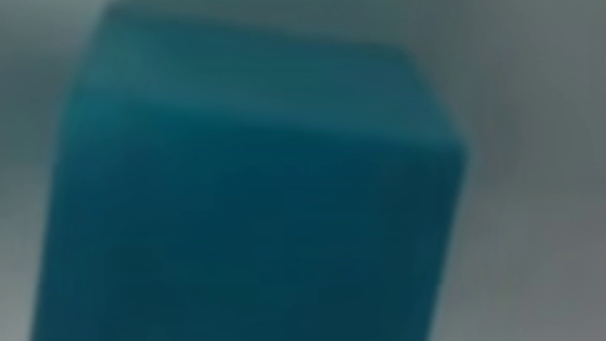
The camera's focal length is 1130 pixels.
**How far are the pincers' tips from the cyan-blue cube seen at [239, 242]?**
0.012 metres

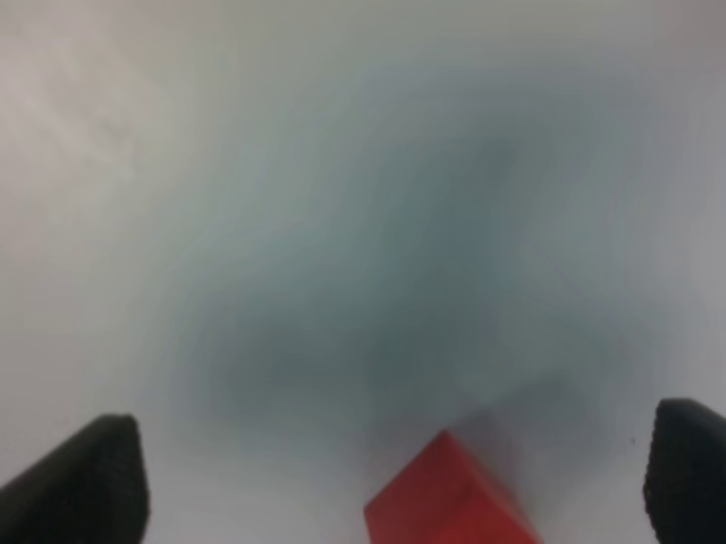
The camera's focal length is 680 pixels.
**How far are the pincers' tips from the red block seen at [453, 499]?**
0.088 metres

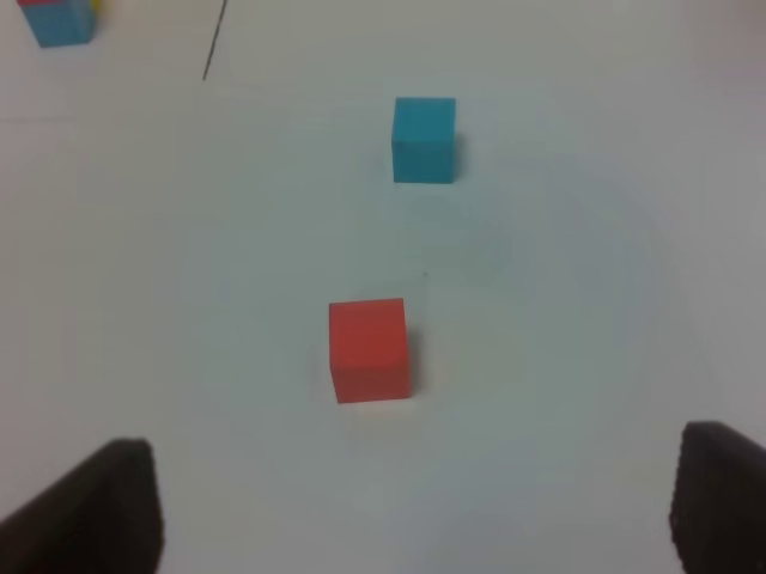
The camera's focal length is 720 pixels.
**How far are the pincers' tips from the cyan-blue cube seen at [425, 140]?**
0.361 metres

